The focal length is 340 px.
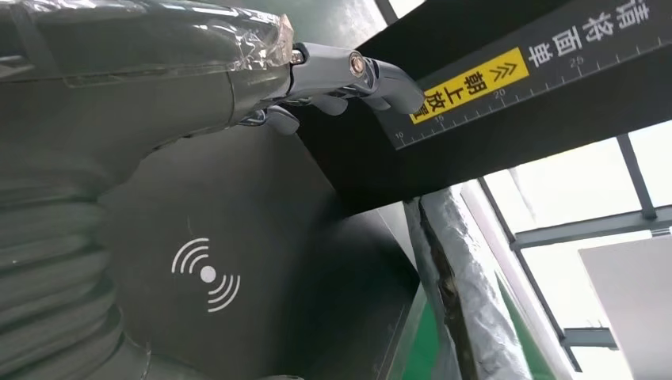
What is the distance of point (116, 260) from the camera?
0.213 m

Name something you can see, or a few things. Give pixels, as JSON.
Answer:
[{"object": "white wave sign", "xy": [206, 274]}]

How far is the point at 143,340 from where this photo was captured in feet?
0.698
